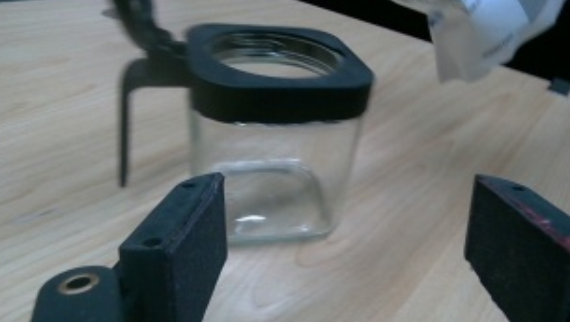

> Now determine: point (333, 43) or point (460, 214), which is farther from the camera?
point (460, 214)
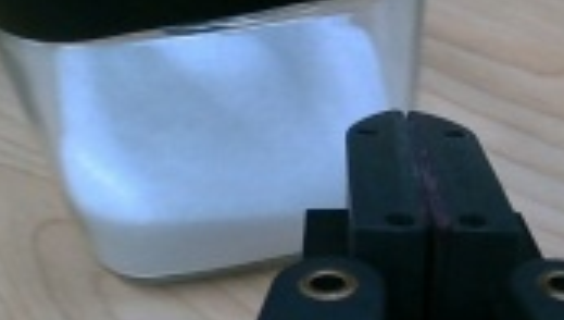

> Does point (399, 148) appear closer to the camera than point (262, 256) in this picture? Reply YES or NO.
YES
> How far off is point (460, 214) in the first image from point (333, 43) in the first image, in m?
0.120
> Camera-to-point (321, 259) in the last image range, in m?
0.078
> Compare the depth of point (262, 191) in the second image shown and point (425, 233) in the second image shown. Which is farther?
point (262, 191) in the second image shown
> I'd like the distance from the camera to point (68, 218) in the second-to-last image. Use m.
0.195
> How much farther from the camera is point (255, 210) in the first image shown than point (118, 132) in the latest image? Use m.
0.064
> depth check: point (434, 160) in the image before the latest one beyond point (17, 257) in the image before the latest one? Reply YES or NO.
YES
